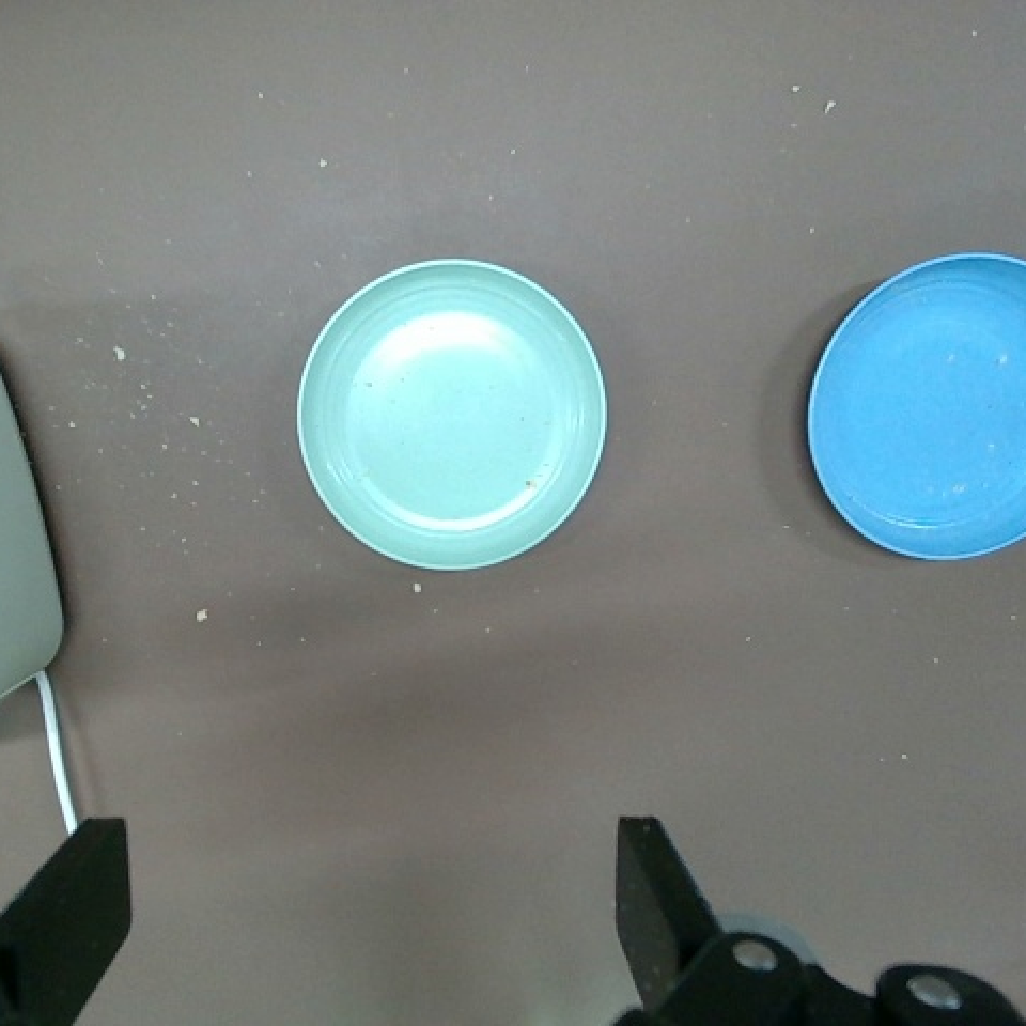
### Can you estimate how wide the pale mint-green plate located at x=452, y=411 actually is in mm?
It's about 198 mm across.

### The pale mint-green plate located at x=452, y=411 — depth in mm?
The depth is 547 mm.

